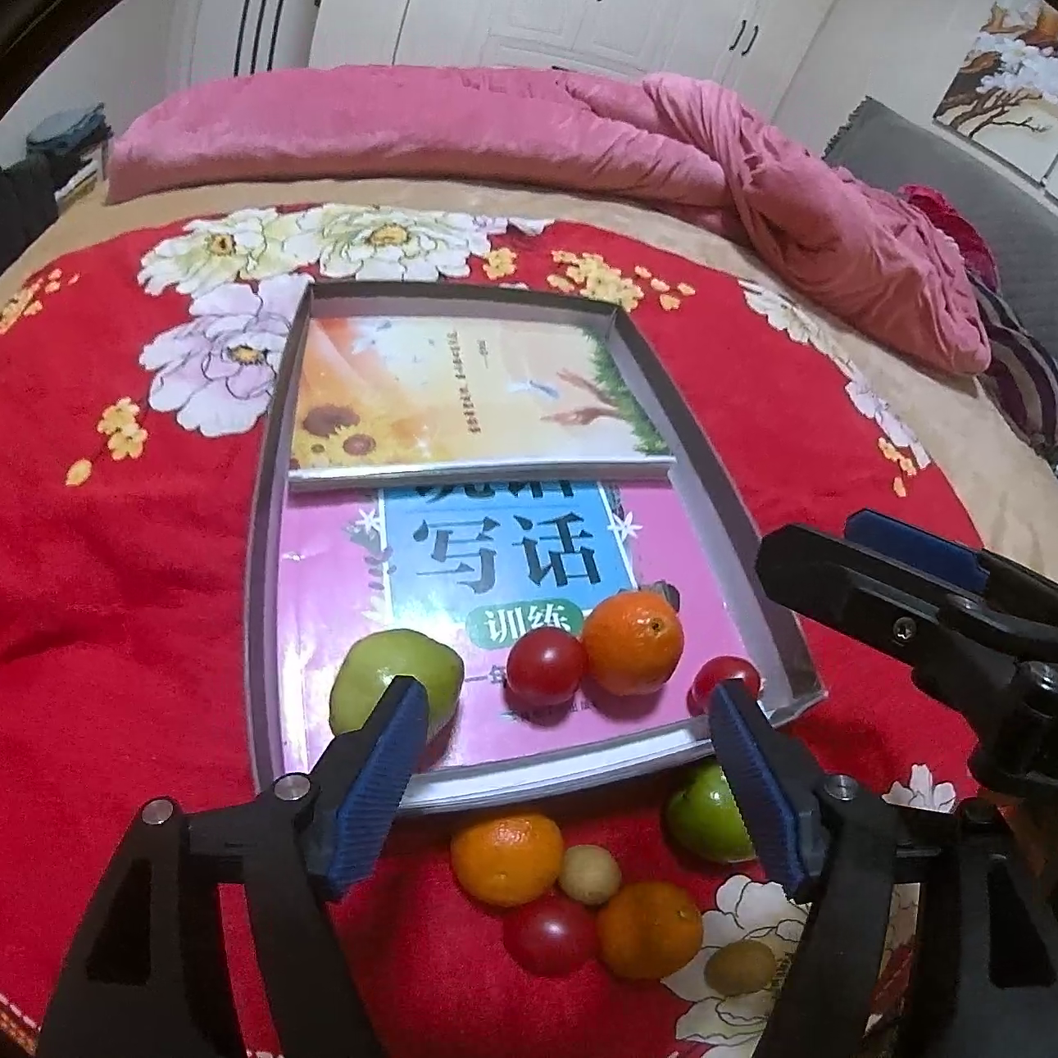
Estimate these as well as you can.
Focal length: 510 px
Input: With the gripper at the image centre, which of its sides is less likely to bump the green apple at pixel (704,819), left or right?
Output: left
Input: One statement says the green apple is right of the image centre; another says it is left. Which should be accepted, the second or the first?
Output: the first
